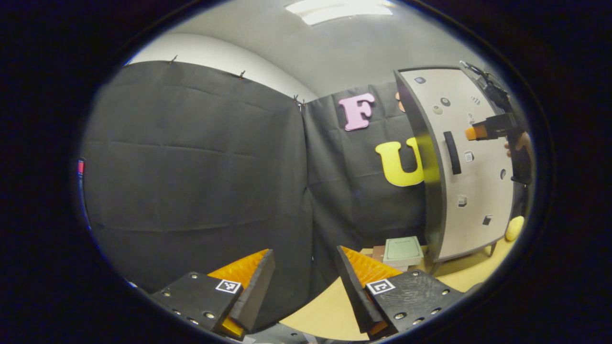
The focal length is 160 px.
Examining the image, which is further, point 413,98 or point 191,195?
point 191,195

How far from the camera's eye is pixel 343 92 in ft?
3.717

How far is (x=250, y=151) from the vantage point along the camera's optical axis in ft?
2.688

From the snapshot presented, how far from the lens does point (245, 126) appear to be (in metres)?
0.823

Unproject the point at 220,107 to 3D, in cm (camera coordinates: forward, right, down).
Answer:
(67.9, -47.5, -41.3)

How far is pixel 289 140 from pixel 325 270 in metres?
1.230

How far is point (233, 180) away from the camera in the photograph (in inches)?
27.47

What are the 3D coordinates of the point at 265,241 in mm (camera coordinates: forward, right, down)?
(749, -223, 433)

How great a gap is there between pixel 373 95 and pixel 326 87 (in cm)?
210.0

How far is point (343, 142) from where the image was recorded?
1.067 m

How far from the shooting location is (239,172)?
738mm

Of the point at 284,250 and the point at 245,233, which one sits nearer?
the point at 245,233

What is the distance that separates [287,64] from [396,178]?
2463 mm

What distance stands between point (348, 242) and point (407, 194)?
0.557 metres

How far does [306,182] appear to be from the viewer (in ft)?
3.792

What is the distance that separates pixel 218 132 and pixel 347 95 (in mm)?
1046

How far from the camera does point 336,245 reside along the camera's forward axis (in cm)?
99.5

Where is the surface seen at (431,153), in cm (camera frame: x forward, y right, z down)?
(39.2, 43.4, -7.9)

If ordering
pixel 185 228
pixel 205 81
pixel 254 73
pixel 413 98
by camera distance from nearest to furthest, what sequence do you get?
pixel 413 98 → pixel 185 228 → pixel 205 81 → pixel 254 73

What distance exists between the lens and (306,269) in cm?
90.9

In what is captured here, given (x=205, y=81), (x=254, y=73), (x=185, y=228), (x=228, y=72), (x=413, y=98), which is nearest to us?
(x=413, y=98)

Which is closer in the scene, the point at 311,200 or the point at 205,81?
the point at 205,81

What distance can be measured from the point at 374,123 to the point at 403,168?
1.374 feet
